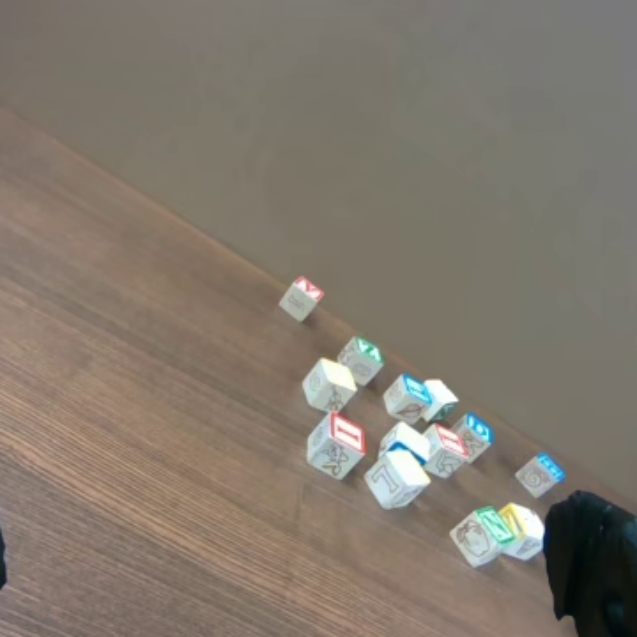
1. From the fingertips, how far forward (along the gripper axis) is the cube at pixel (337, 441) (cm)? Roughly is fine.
25 cm
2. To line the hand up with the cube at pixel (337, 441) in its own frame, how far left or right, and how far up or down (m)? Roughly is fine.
0.04 m to the right; 0.18 m down
